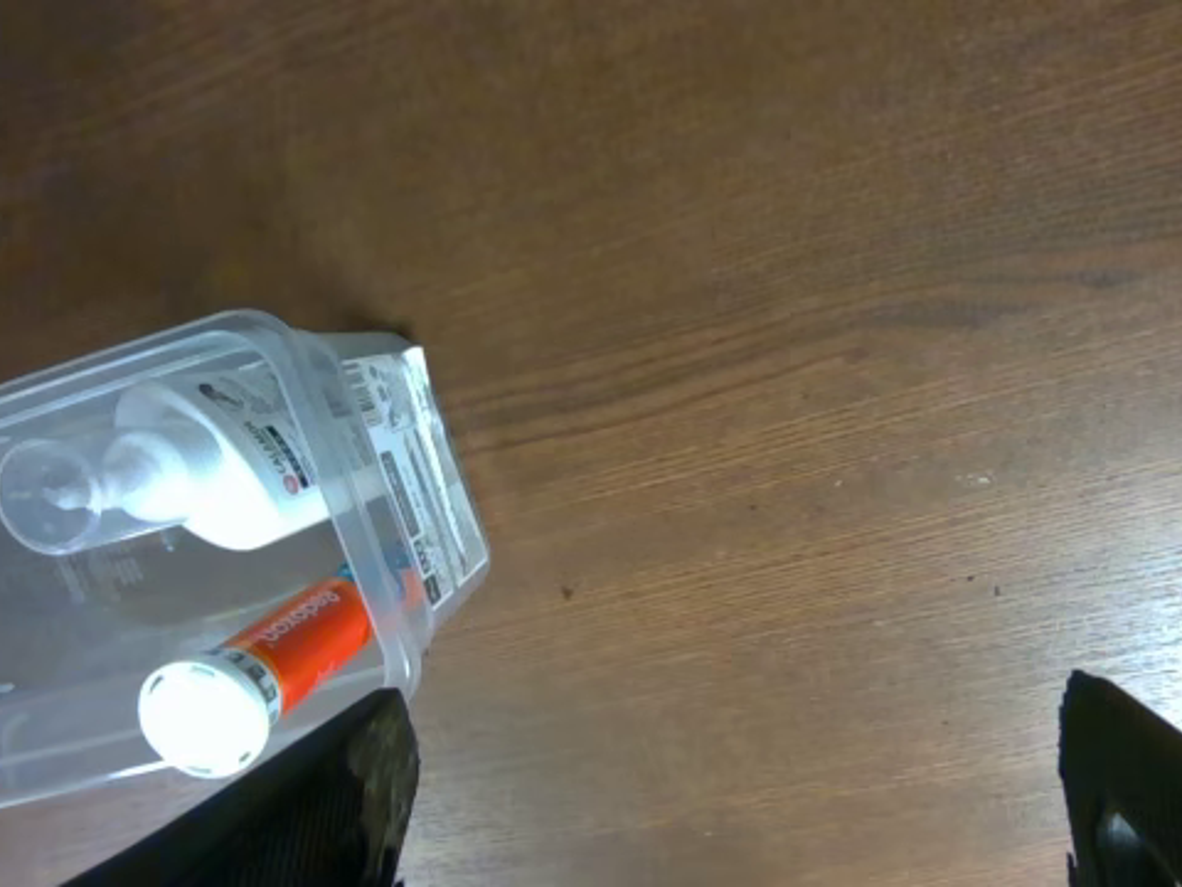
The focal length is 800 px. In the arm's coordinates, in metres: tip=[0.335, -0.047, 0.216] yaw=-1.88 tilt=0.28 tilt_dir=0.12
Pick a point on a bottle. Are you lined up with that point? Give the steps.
Bottle: at (200, 464)
Spot straight below the gripper: (775, 430)
Error right in the image ≈ -0.162 m
Error up in the image ≈ 0.003 m
Image right, in the arm's axes = (cos(yaw), sin(yaw)) = (cos(-1.88), sin(-1.88)) = (-0.304, -0.953)
Image up, in the arm's axes = (-sin(yaw), cos(yaw)) = (0.953, -0.304)
Move = error right · image right + error up · image up = -0.162 · (-0.304, -0.953) + 0.003 · (0.953, -0.304) = (0.052, 0.153) m
Goal = tip + move = (0.335, -0.047) + (0.052, 0.153) = (0.387, 0.106) m
Distance to move = √(0.052² + 0.153²) = 0.162 m
Lined up (within 0.02 m)? 0.162 ≥ 0.02, so no
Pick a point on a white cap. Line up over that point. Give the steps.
White cap: at (205, 718)
Spot straight below the gripper: (775, 430)
Error right in the image ≈ -0.139 m
Error up in the image ≈ -0.056 m
Image right, in the arm's axes = (cos(yaw), sin(yaw)) = (cos(-1.88), sin(-1.88)) = (-0.304, -0.953)
Image up, in the arm's axes = (-sin(yaw), cos(yaw)) = (0.953, -0.304)
Move = error right · image right + error up · image up = -0.139 · (-0.304, -0.953) + (-0.056) · (0.953, -0.304) = (-0.011, 0.149) m
Goal = tip + move = (0.335, -0.047) + (-0.011, 0.149) = (0.324, 0.102) m
Distance to move = √((-0.011)² + 0.149²) = 0.149 m
Lined up already (within 0.02 m)? 0.149 ≥ 0.02, so no
